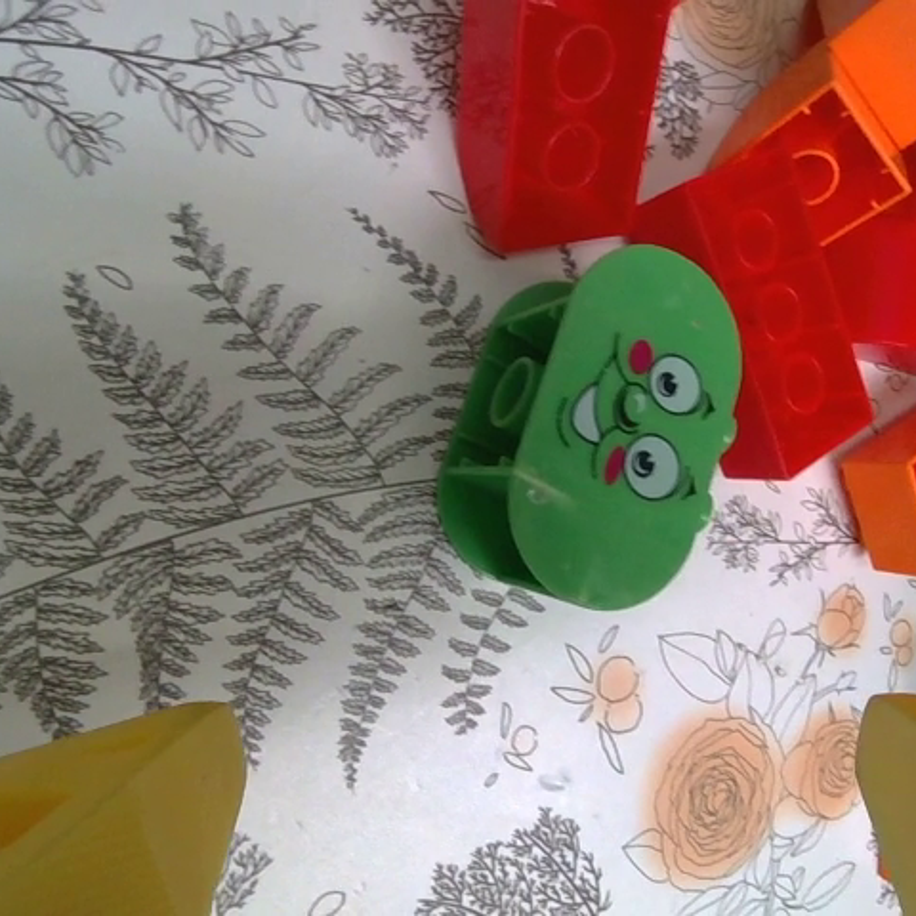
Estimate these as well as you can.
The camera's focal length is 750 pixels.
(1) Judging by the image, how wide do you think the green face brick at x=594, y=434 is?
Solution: approximately 4.8 cm
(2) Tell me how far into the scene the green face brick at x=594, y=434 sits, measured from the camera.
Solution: approximately 12.1 cm
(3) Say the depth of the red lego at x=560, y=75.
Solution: approximately 12.7 cm
